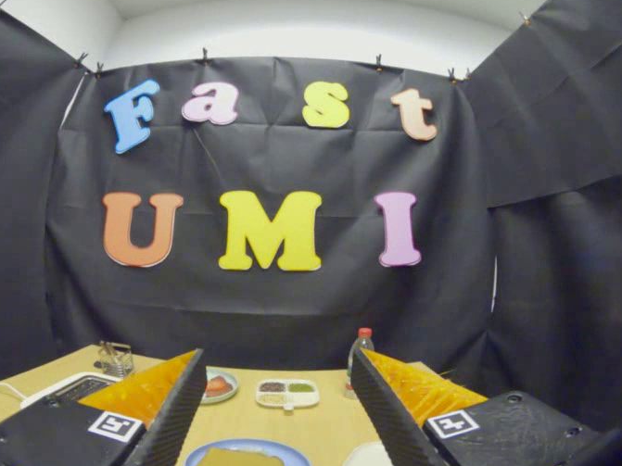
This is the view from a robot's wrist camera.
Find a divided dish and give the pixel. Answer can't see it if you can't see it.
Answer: column 287, row 393
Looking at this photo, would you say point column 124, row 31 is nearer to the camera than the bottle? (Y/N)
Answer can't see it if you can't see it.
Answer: N
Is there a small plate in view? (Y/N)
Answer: Y
